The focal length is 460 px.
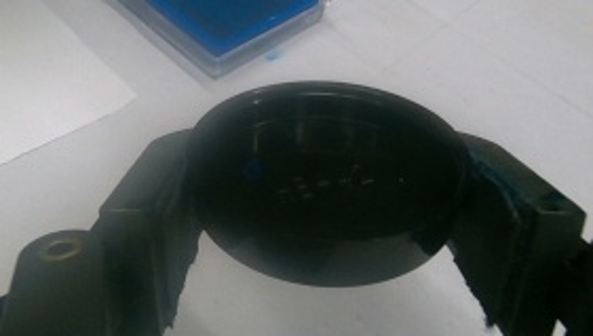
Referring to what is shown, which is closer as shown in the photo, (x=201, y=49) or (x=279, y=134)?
(x=279, y=134)

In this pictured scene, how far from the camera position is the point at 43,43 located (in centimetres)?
21.6

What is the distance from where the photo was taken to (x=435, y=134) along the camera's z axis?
100 mm

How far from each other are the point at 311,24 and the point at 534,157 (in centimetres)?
14.1

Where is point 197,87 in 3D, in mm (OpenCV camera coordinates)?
(-48, -39, 220)

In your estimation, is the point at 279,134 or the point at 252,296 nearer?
the point at 279,134

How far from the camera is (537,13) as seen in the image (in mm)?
331

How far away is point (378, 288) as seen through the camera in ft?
0.584

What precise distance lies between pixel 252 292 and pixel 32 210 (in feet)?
0.284

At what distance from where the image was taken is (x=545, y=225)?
0.072 m

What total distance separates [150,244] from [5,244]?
11.9 centimetres

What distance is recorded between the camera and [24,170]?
175 mm

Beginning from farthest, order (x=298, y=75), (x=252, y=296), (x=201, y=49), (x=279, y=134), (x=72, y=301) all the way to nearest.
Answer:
(x=298, y=75) > (x=201, y=49) > (x=252, y=296) > (x=279, y=134) > (x=72, y=301)

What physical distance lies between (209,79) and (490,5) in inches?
8.57

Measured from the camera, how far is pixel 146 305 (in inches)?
2.87

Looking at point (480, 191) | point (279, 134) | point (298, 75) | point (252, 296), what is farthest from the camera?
point (298, 75)

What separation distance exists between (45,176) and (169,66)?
81 mm

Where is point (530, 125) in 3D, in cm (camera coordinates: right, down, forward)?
(12.9, -2.3, 25.5)

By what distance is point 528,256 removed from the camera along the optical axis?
7.4cm

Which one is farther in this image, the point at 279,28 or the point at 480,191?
the point at 279,28

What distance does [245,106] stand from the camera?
0.107 metres

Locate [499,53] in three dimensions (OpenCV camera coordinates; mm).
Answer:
(128, -72, 291)
